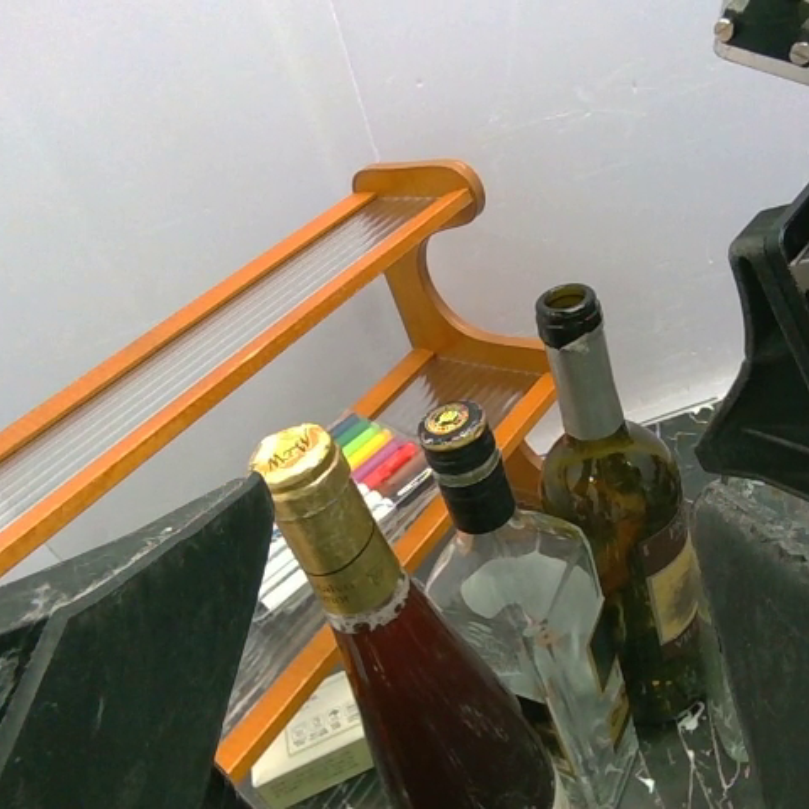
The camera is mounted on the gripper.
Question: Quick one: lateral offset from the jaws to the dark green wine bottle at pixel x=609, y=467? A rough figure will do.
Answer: Right by 0.06 m.

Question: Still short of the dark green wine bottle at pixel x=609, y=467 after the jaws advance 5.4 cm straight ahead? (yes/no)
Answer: Yes.

